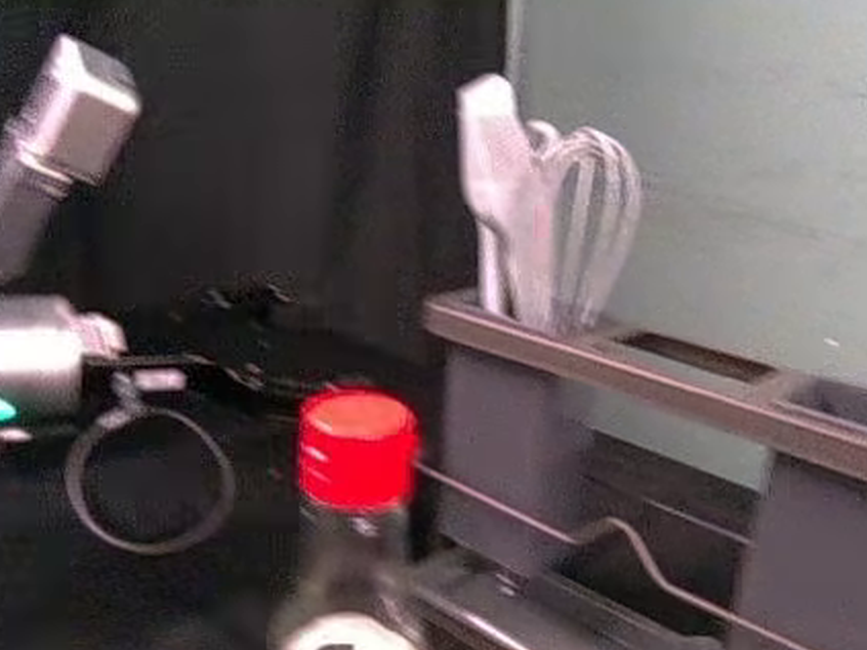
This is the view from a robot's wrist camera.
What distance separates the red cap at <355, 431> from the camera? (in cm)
20.8

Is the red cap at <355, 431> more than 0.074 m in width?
no

